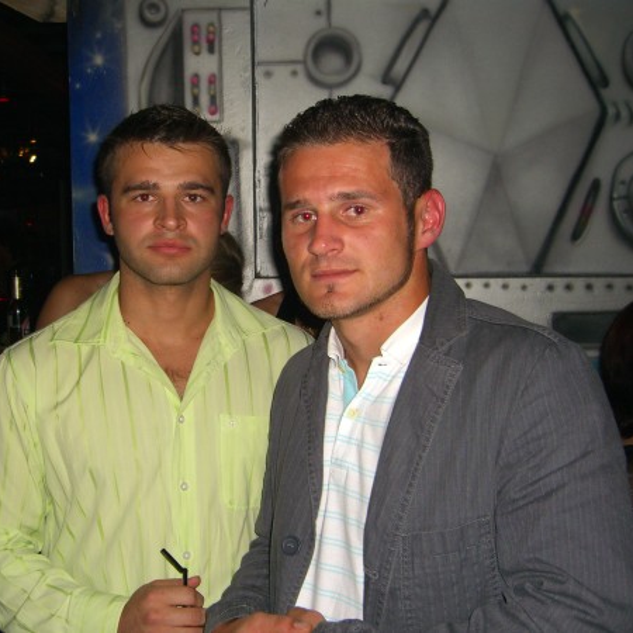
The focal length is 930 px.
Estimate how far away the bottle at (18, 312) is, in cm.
232.0
